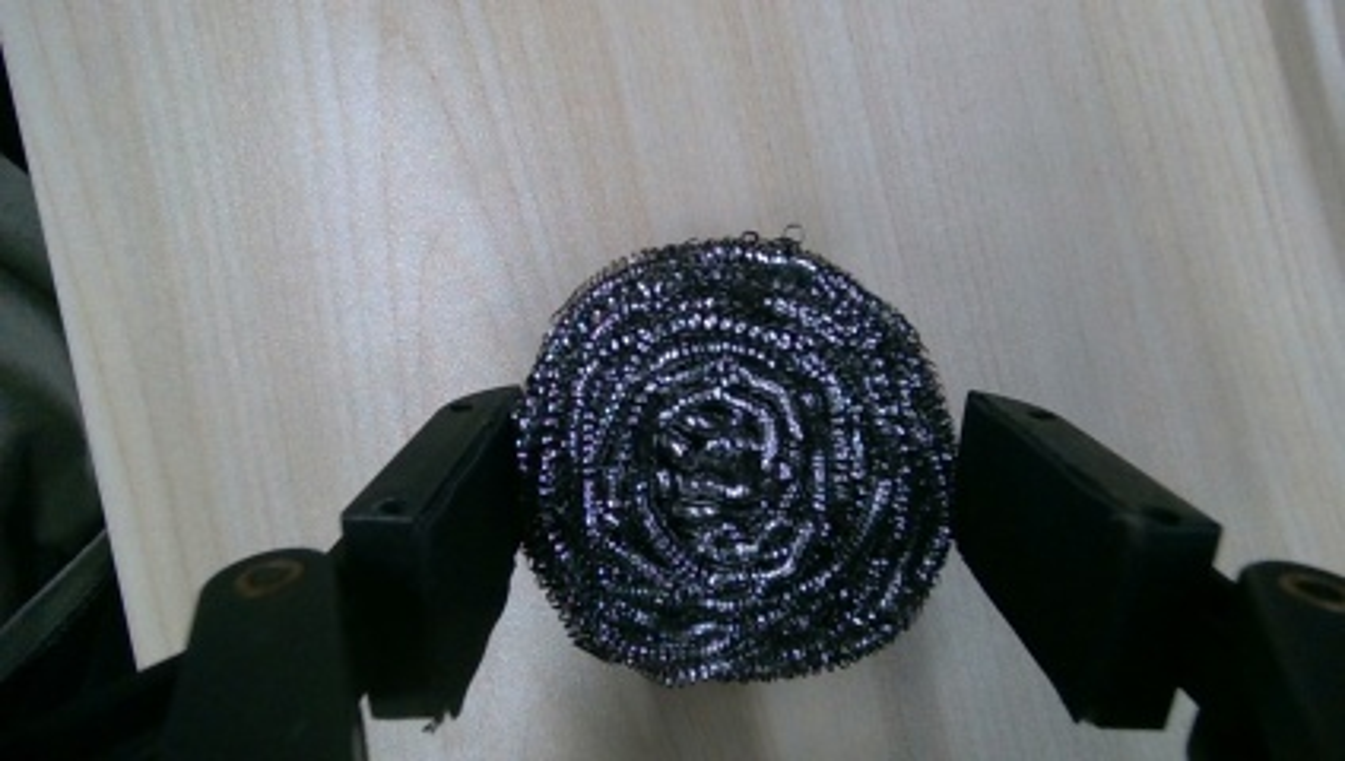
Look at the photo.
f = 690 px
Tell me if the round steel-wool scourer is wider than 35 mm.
yes
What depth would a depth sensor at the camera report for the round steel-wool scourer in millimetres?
about 84 mm
